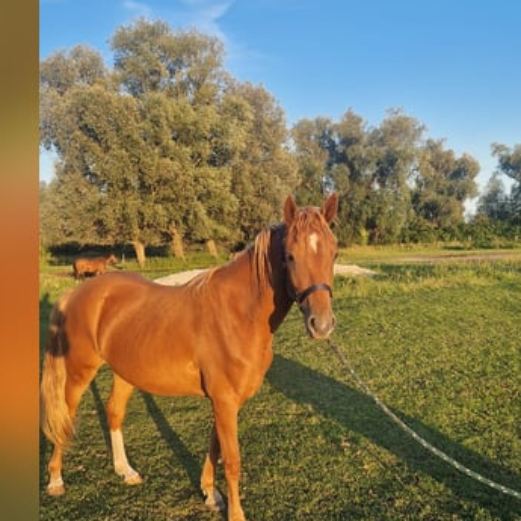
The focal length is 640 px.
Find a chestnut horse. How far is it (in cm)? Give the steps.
Position in the image: (189, 342)
Opposite edges: (47, 435), (337, 245)
Apparent size = sqrt((337 - 47)^2 + (435 - 245)^2) = 347 px
True size ≈ 187.4 cm
Distance from the camera = focal length * true size / apparent size = 640 * 187.4 / 347 = 345.6 cm
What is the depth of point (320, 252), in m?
2.814
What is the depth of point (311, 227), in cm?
281.5
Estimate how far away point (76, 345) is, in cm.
387.5
